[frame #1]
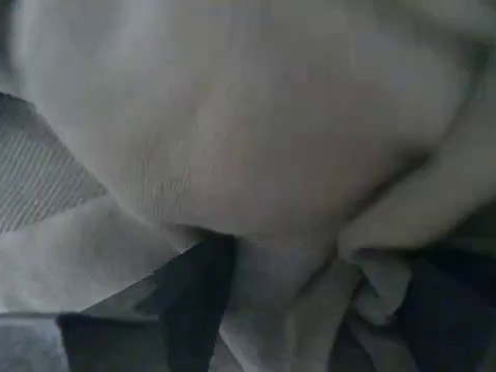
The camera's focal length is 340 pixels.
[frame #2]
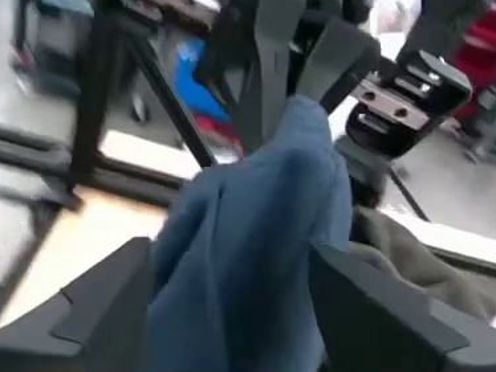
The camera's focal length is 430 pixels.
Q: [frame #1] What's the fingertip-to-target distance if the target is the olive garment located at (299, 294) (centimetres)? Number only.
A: 2
